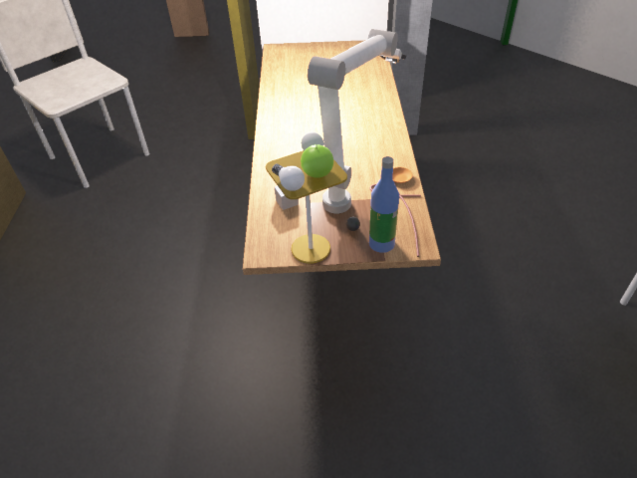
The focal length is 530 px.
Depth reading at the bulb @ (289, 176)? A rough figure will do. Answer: 1.2 m.
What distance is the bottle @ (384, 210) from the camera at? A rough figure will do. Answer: 1.4 m.
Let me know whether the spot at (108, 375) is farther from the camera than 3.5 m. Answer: No.
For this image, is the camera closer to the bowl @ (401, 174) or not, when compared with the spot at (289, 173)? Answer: No.
